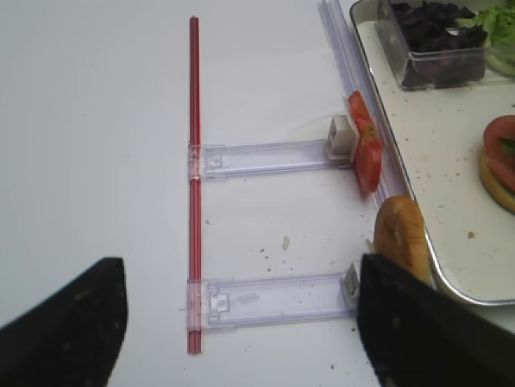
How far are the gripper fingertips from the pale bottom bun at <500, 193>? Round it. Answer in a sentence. The gap from the gripper tips to the pale bottom bun at <500, 193> is around 28 centimeters.
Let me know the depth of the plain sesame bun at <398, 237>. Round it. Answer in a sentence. The plain sesame bun at <398, 237> sits 25 centimeters from the camera.
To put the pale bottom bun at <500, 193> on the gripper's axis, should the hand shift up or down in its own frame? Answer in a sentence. In gripper coordinates, the vertical direction toward the pale bottom bun at <500, 193> is down.
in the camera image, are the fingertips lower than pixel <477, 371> No.
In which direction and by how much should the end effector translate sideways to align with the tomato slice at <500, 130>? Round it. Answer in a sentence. The side-to-side move that centers the gripper on the tomato slice at <500, 130> is 20 centimeters right.
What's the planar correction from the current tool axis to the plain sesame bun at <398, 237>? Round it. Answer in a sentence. In the tool frame, pointing the fingers straight at the plain sesame bun at <398, 237> calls for a shift of 9 centimeters right and 5 centimeters down.
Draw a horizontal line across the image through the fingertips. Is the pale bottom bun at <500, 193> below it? No.
